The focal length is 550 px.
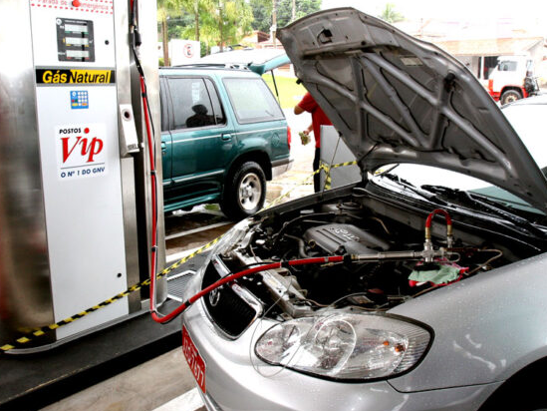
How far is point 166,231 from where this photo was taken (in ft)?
20.5

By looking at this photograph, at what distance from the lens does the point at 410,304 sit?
1.87 m

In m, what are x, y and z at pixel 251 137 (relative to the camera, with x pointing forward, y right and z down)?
(6.44, -0.25, -0.80)

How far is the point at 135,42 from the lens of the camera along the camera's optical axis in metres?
3.40

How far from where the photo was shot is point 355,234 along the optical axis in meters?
2.88

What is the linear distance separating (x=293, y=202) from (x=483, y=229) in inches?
50.2

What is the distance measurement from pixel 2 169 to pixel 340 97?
1.89 metres

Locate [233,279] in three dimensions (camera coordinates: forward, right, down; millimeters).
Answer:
(2392, -171, 320)

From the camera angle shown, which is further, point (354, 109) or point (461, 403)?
point (354, 109)

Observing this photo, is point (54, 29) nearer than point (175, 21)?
Yes

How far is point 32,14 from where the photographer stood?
115 inches

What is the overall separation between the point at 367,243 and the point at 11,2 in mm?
2206

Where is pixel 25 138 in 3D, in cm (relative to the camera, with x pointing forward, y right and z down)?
(306, -135, -37)

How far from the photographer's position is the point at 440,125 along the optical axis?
2.35m

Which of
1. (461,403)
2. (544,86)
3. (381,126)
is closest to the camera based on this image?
(461,403)

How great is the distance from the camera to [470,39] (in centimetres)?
4475

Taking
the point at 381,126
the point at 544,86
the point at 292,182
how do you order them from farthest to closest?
the point at 544,86, the point at 292,182, the point at 381,126

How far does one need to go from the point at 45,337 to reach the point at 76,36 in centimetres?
179

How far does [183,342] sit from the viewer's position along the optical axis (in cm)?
260

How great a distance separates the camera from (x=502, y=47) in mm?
41711

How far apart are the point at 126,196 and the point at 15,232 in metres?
0.68

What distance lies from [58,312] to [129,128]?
119 cm
